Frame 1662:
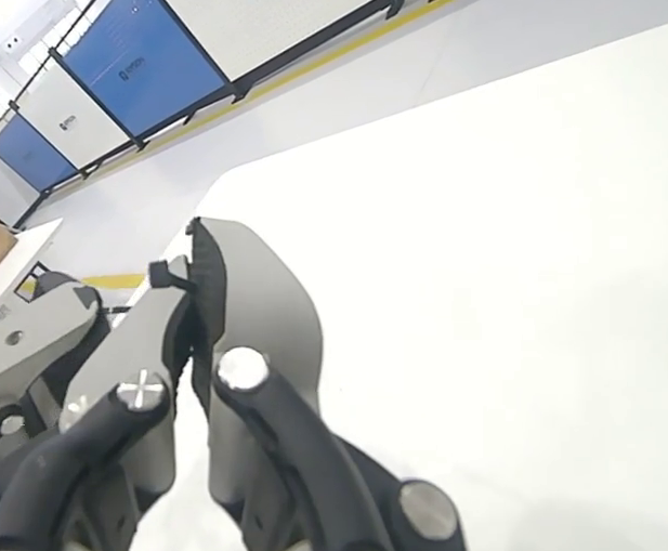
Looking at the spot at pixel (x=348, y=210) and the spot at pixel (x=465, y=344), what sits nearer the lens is the spot at pixel (x=465, y=344).
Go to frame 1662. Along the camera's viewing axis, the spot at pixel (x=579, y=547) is 8.8 inches out.
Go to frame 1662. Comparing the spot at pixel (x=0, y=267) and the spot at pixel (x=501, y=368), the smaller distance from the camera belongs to the spot at pixel (x=501, y=368).
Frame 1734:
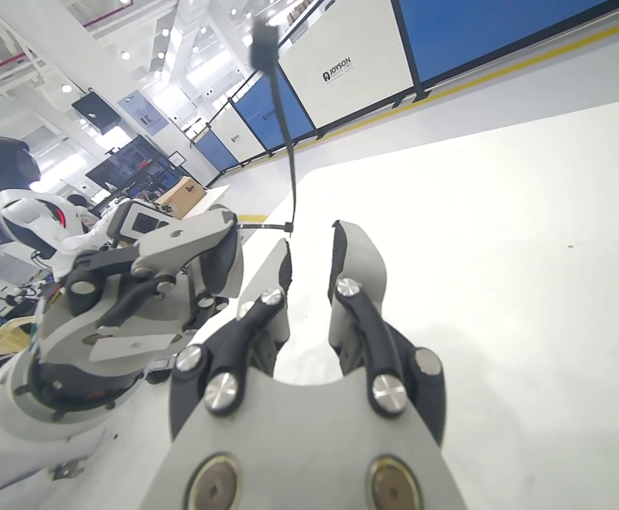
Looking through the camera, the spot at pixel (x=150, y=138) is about 148.7 inches away.
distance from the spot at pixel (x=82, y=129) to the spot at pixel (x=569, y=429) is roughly 222.6 inches
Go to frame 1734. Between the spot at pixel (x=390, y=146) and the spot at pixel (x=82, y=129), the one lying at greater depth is the spot at pixel (x=82, y=129).
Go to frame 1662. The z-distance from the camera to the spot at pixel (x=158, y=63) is 116.9 inches.
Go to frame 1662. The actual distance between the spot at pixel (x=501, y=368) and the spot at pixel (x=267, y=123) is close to 95.4 inches.
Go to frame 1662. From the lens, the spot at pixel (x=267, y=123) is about 99.3 inches away.
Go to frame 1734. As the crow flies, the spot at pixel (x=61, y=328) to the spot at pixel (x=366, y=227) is 13.3 inches.
